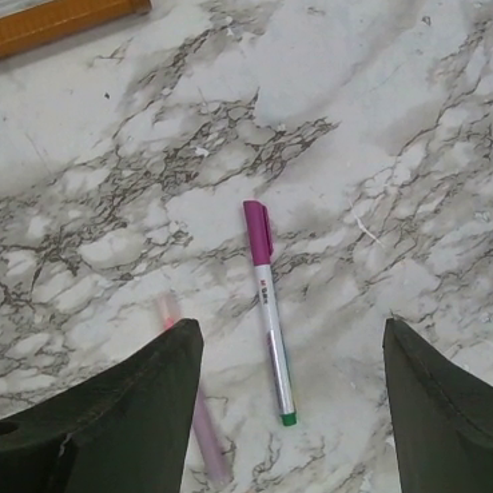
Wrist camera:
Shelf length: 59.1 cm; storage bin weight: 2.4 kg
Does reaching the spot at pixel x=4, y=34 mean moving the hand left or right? Left.
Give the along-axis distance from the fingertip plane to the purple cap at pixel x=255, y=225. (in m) 0.149m.
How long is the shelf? 59.1 cm
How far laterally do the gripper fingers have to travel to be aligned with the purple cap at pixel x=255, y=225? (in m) Left: 0.031m.
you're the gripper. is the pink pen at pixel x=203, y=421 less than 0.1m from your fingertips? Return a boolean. False
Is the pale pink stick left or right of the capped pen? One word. Left
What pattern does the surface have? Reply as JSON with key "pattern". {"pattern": "marbled"}
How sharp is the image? Slightly soft and blurry
